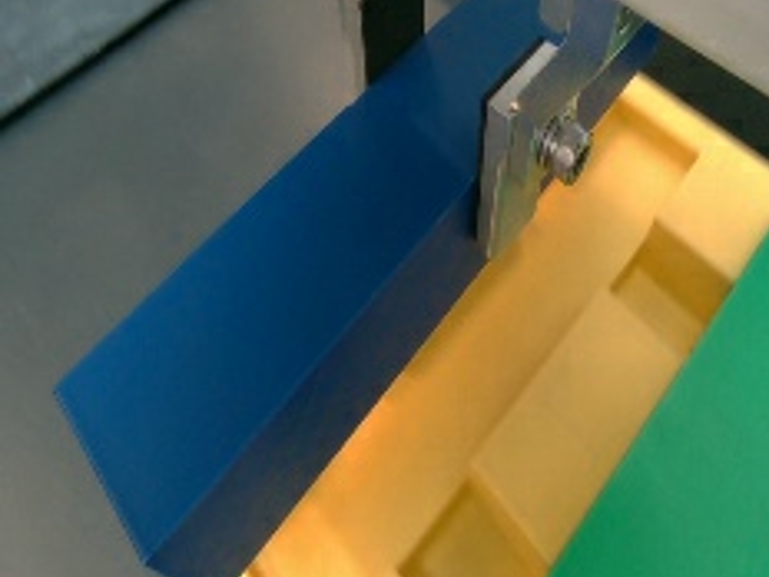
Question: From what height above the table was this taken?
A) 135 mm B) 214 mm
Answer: B

